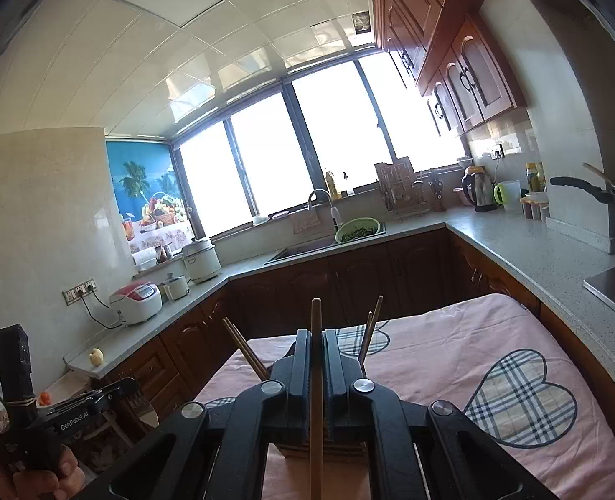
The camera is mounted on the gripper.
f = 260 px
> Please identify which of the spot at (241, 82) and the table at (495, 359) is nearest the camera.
the table at (495, 359)
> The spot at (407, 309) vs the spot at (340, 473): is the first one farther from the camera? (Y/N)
Y
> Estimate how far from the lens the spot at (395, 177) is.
151.6 cm
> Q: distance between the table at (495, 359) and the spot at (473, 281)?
63.3 cm
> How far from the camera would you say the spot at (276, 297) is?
148.0 cm
